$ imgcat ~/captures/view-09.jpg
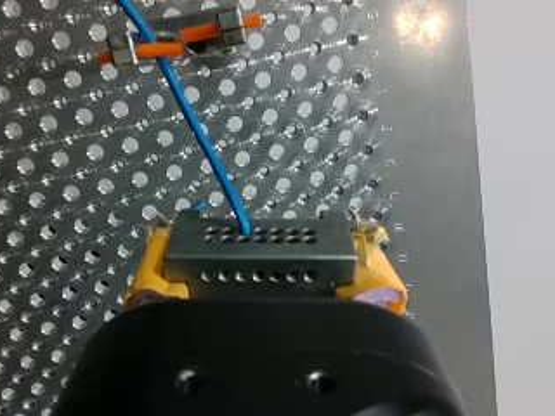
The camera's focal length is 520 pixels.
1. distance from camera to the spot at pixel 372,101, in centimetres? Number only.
32
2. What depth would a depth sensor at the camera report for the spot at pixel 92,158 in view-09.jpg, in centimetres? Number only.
30
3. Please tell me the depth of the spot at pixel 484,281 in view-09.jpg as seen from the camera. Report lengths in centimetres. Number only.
35
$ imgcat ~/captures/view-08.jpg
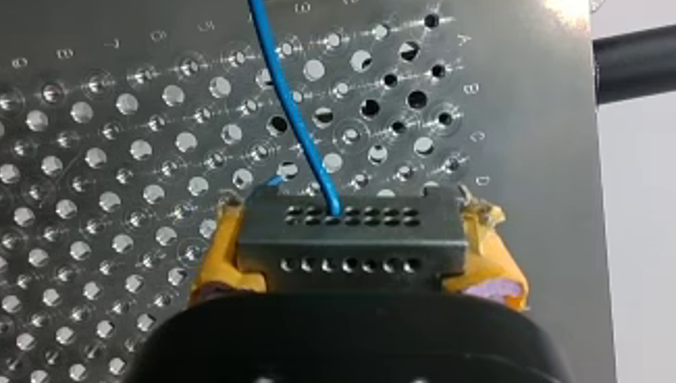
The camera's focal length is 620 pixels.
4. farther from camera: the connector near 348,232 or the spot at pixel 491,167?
spot at pixel 491,167
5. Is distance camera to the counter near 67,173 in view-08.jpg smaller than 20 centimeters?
No.
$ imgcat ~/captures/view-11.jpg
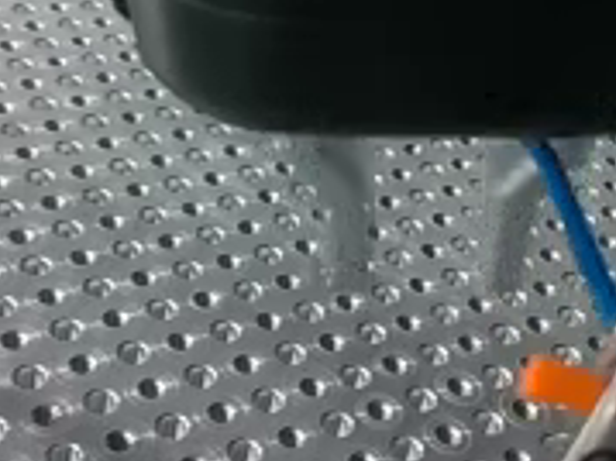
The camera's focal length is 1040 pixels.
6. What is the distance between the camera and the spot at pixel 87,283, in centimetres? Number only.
32
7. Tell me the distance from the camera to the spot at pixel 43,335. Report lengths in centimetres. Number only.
29
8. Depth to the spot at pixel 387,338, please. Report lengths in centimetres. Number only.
32
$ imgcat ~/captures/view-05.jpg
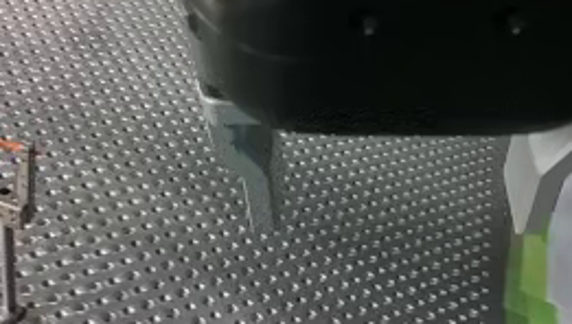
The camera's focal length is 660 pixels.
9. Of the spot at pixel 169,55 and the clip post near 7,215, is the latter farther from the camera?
No.
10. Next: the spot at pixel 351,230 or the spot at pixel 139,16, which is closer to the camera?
spot at pixel 351,230
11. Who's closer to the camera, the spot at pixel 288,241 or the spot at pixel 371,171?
spot at pixel 288,241
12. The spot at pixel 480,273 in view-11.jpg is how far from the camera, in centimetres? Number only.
35
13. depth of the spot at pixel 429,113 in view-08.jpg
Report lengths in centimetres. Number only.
28
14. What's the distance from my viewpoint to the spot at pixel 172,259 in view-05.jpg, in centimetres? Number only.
55
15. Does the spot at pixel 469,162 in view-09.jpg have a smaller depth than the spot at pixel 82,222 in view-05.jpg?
Yes.
